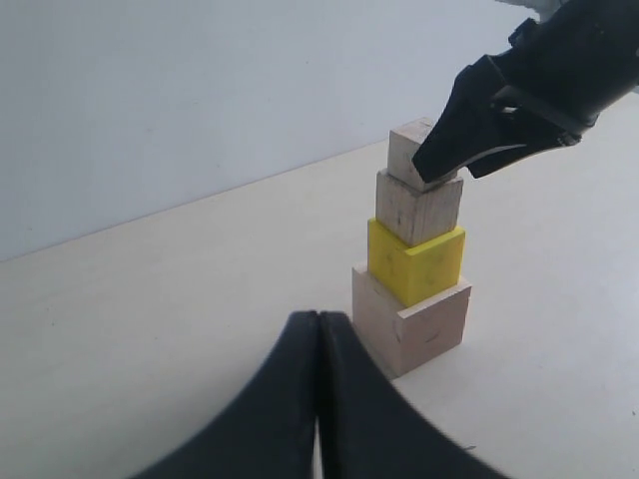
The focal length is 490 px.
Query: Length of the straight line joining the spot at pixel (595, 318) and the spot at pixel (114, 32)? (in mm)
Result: 554 mm
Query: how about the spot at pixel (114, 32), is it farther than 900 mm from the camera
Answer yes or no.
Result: No
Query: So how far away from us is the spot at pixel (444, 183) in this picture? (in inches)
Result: 13.9 in
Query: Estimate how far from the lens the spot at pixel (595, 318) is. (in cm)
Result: 47.7 cm
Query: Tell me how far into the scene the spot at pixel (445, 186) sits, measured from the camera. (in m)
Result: 0.351 m
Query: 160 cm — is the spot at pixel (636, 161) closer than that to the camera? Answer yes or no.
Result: Yes
